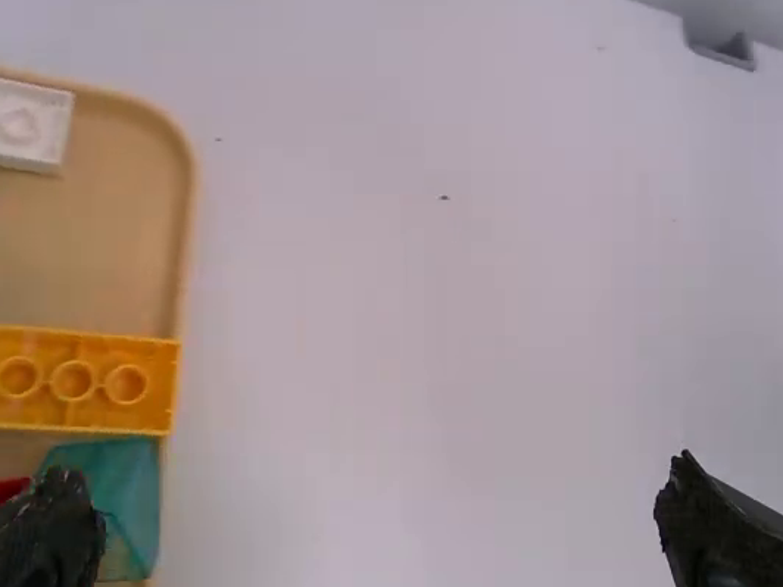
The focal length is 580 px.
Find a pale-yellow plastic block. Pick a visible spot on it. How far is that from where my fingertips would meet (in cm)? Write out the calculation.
Where the fingertips would meet: at (368, 502), depth: about 9.5 cm
Pale-yellow plastic block: at (24, 377), depth: about 18.0 cm
Forward = object depth - fingertip depth = 18.0 - 9.5 = 8.5 cm
Right of the fingertips: about -10.8 cm
Down from the fingertips: about -0.8 cm
Straight-line distance = sqrt(forward^2 + right^2 + down^2) = sqrt(8.5^2 + (-10.8)^2 + (-0.8)^2) = 13.8 cm
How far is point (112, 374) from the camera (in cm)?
18.6
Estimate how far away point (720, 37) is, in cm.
43.6
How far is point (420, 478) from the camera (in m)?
0.236
